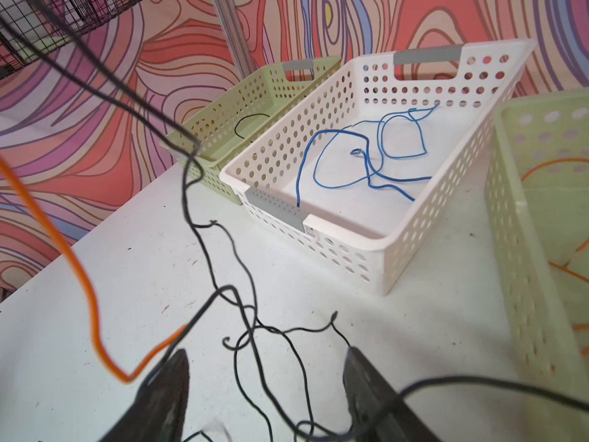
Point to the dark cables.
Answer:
[247, 316]

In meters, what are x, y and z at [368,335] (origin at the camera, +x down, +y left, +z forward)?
(0.088, -0.059, 0.214)

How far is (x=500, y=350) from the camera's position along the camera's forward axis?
0.622ft

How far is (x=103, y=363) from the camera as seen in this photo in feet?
0.809

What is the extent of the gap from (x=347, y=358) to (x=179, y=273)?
0.285 metres

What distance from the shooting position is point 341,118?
0.415 m

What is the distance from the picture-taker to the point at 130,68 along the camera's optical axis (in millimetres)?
484

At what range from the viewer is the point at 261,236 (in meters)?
0.320

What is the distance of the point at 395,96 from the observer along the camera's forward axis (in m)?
0.394

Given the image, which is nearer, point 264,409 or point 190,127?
point 264,409

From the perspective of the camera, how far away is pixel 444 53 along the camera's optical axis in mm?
330

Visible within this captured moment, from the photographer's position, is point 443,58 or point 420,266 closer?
point 420,266

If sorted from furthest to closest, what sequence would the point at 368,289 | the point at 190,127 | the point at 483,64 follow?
the point at 190,127 > the point at 483,64 > the point at 368,289

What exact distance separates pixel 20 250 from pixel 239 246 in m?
0.495

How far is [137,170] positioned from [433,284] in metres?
0.613

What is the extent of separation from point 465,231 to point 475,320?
81mm

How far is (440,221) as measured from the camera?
26.7 cm

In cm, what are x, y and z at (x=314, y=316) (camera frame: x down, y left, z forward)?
(8.3, -1.7, 23.5)
